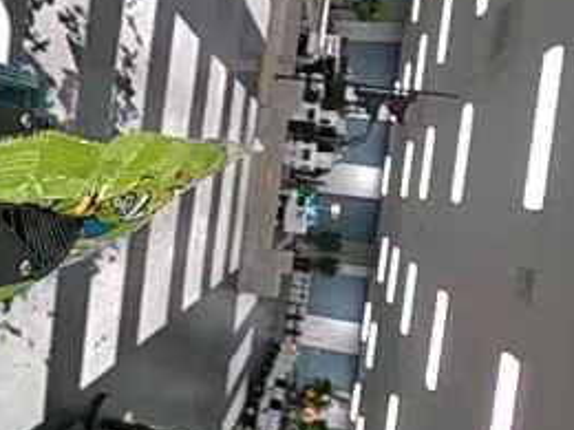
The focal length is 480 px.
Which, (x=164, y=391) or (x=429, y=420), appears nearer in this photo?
(x=164, y=391)

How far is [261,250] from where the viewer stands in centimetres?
743.4

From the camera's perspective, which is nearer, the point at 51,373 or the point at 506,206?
the point at 51,373

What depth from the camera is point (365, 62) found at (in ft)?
46.58

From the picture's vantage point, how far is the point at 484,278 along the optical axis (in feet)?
16.25

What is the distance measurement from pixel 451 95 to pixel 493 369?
392.1 cm

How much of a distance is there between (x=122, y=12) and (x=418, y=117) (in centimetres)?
873.8

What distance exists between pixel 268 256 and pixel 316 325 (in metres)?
7.59

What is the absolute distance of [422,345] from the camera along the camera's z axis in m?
7.22

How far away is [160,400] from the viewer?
12.661 feet

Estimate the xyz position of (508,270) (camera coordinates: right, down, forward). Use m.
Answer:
(1.878, 0.466, 4.333)

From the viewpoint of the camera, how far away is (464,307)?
5483 mm

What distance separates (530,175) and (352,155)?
35.418ft

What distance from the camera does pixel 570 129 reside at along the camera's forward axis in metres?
3.54

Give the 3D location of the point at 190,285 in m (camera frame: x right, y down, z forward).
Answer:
(-0.879, 0.641, 4.321)

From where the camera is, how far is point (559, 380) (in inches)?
127.71

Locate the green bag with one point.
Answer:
(87, 168)

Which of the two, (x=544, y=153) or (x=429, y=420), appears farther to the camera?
(x=429, y=420)
